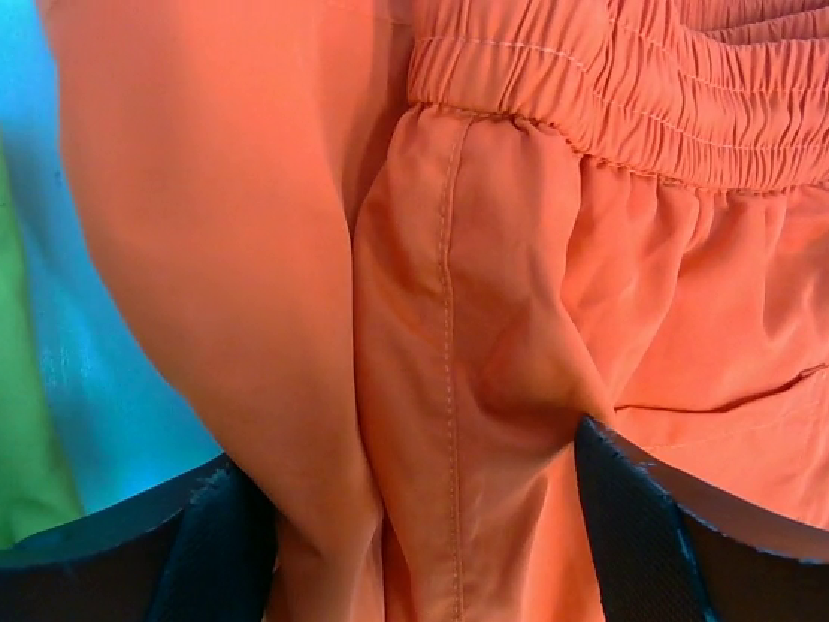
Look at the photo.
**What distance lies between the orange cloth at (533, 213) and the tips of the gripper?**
5.9cm.

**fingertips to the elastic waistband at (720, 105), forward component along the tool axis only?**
8.6cm.

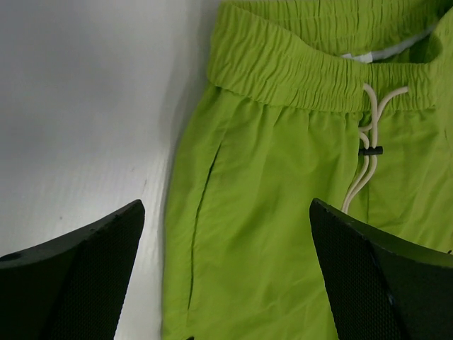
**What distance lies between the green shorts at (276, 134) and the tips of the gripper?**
10.7cm.

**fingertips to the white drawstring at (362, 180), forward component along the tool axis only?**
9.8cm.

